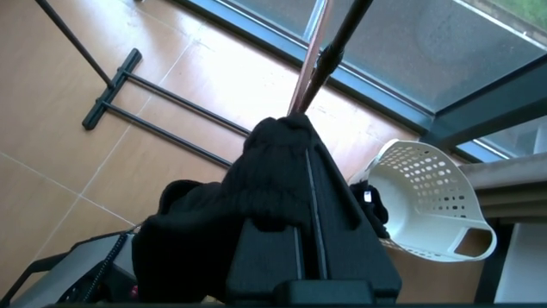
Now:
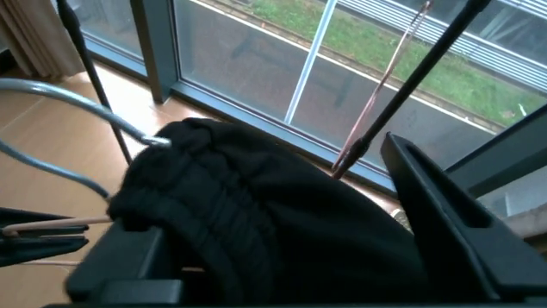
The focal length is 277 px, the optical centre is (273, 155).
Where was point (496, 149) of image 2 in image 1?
[543, 71]
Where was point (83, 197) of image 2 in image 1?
[61, 106]
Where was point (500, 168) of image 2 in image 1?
[540, 96]
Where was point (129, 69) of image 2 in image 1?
out of view
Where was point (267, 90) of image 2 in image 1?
out of view
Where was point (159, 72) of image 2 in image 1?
out of view
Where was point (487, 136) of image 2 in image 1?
[536, 53]
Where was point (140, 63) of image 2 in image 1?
out of view
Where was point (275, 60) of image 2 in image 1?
out of view
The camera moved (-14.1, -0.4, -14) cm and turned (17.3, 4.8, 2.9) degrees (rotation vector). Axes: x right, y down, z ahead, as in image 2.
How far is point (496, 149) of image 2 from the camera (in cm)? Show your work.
Match in image 1: (543, 71)
Lens distortion: too large to triangulate
Depth by eye: about 108.3 cm
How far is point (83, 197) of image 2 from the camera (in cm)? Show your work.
Match in image 1: (61, 106)
Lens distortion: small
Without the rotation = (61, 106) rotated by (-17.3, -4.8, -2.9) degrees = (22, 202)
Shift in x = 22 - 83 = -61 px
Pixels from centre = 22 - 273 = -251 px
Depth = (focal length * move right - pixels from centre * move ahead) / shift = (277 * (-14.1) - (-251) * (-14)) / (-61) = (-3905.7 - 3514) / (-61) = -7419.7 / (-61) = 121.6 cm
